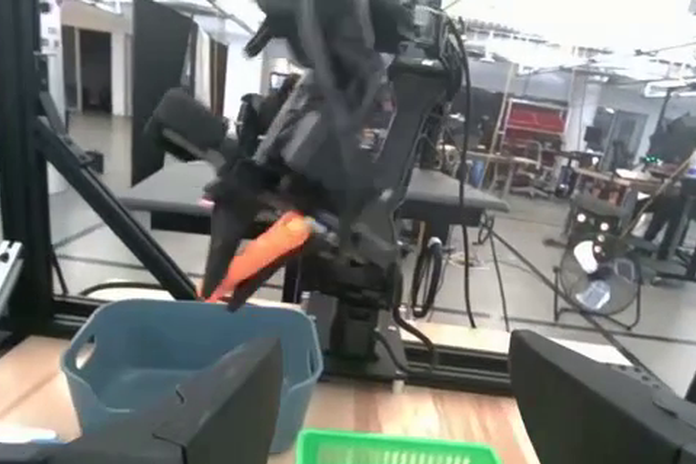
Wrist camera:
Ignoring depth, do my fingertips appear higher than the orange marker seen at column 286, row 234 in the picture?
No.
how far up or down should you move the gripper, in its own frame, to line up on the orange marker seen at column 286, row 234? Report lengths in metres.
You'd move 0.038 metres down.
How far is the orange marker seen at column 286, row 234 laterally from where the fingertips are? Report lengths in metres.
0.055 metres left.
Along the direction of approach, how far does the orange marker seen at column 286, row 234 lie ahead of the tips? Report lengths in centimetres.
Close to 21.0 centimetres.
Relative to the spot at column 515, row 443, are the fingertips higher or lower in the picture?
The fingertips are higher in the picture.
